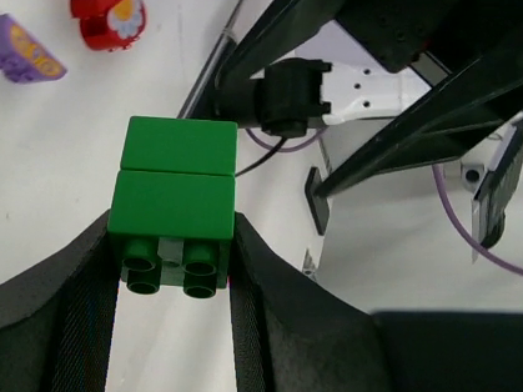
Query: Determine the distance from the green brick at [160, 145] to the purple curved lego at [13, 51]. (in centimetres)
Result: approximately 23.5 centimeters
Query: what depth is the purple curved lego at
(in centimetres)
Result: approximately 33.1 centimeters
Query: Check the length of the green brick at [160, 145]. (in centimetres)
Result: approximately 3.1 centimeters
